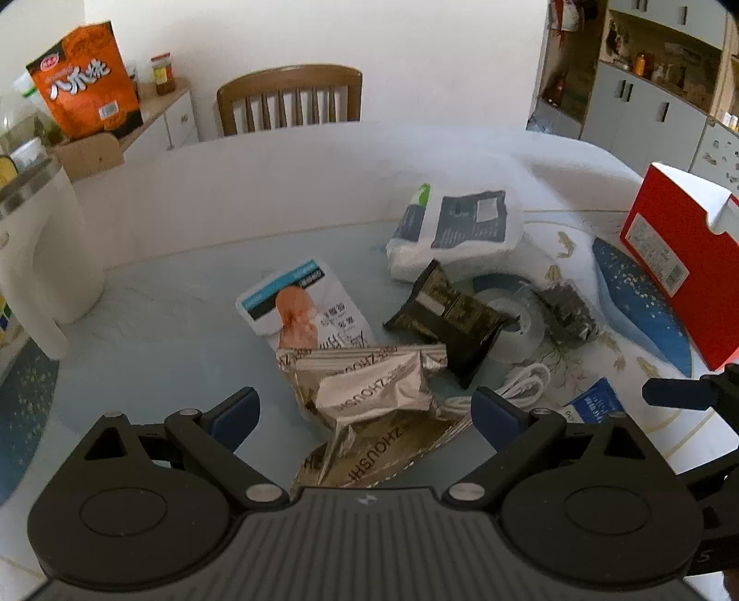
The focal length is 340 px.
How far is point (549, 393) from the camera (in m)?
0.198
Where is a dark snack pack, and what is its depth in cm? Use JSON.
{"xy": [444, 315], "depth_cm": 20.4}
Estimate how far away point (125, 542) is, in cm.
3.6
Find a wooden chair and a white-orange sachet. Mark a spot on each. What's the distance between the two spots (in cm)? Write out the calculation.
Wooden chair: pixel (291, 102), depth: about 95.5 cm
White-orange sachet: pixel (305, 310), depth: about 22.5 cm
Offset in the image plane: about 69.3 cm
Depth offset = 95.5 - 22.5 = 73.0 cm
Straight-line distance = sqrt(offset in the image plane^2 + depth offset^2) = sqrt(69.3^2 + 73.0^2) = 100.7 cm
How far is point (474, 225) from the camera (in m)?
0.262
